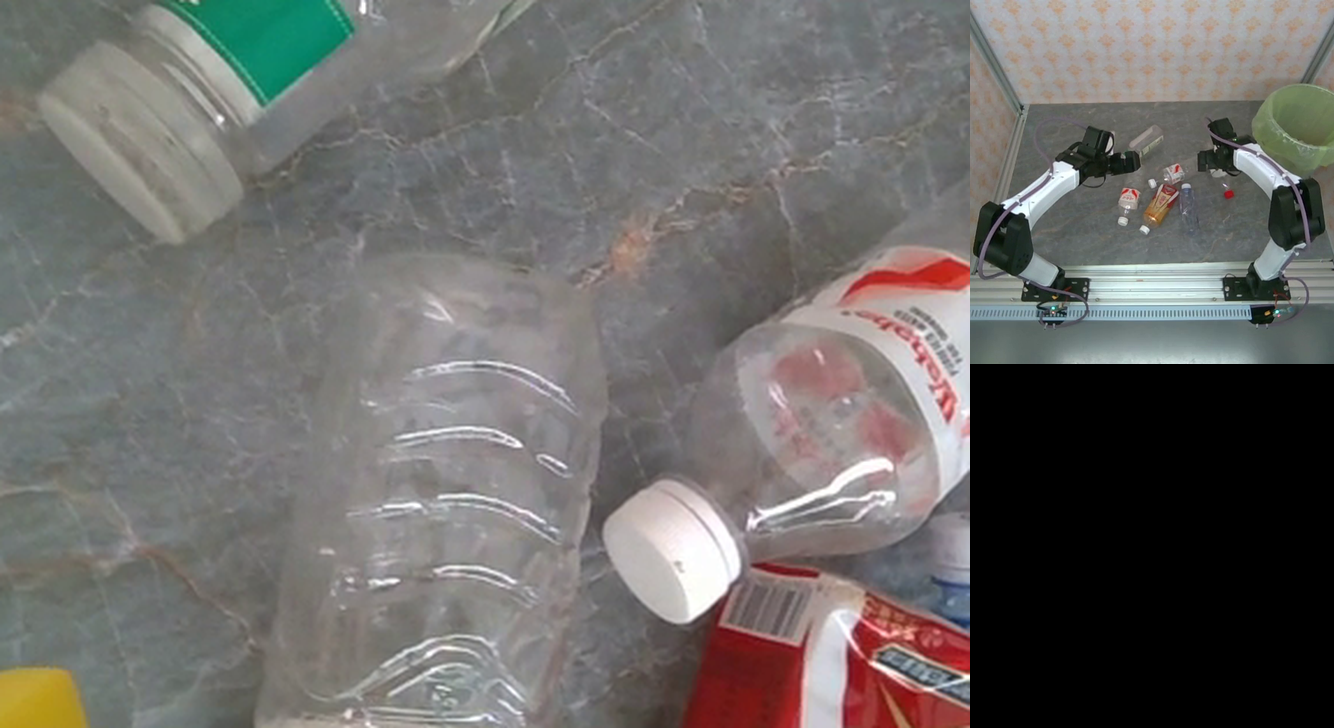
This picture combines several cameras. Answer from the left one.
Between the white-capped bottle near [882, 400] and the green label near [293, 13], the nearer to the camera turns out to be the green label.
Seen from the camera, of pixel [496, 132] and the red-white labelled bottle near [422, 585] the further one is pixel [496, 132].
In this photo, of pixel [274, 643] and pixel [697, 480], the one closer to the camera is pixel [274, 643].
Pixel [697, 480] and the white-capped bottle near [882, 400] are 50 millimeters apart.
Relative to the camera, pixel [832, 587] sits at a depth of 224 millimeters.
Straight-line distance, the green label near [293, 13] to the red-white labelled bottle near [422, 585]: 116 millimeters.
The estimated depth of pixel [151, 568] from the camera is 211 millimeters.
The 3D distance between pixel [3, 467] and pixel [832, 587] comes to 196 millimeters.
